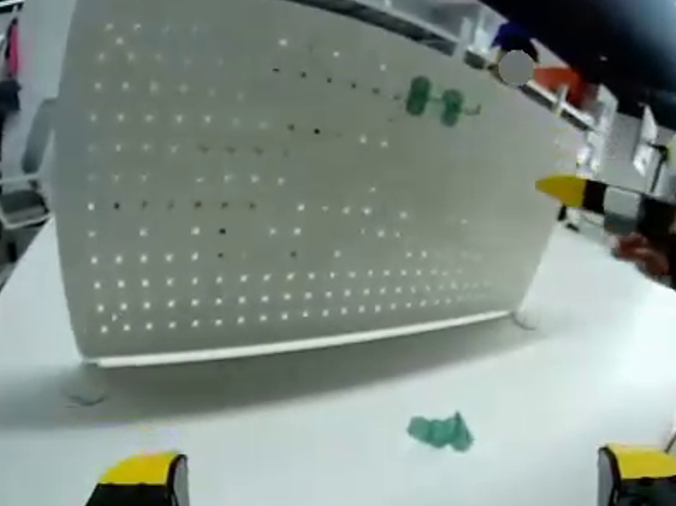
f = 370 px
How long would a straight line from the spot at (x=269, y=388) to the white perforated mounting plate at (x=281, y=190) be?
Answer: 20.5 cm
Where along the depth axis is the white perforated mounting plate at (x=281, y=190), counting from the camera?
Answer: 34.8 cm
Is it the spot at (x=269, y=388) or the spot at (x=632, y=26) that's farther from the camera?
Answer: The spot at (x=632, y=26)
delta depth the spot at (x=640, y=372) vs the spot at (x=510, y=415)?
Answer: 12.1 cm
Relative to the spot at (x=484, y=493), how far back does the spot at (x=406, y=231) sit?
Answer: 16.5 cm
